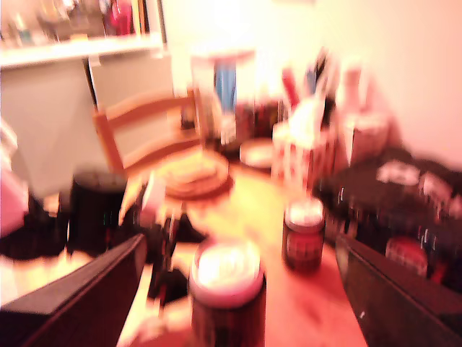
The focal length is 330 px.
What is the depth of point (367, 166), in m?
0.61
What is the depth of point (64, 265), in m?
0.58
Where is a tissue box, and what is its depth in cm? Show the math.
Position in the image: (302, 158)
Edge pixels: (273, 153), (334, 160)
Span in pixels = √((334 - 273)² + (160 - 153)²) = 61 px
Physical span ≈ 13.9 cm
Distance = focal length × physical span / span in pixels = 330 × 13.9 / 61 = 75.2 cm
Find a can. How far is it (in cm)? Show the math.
Position in the image: (227, 277)
Edge pixels: (190, 293), (265, 293)
Span in pixels = 265 - 190 = 75 px
Physical span ≈ 5.8 cm
Distance = focal length × physical span / span in pixels = 330 × 5.8 / 75 = 25.5 cm
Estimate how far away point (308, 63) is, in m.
0.84
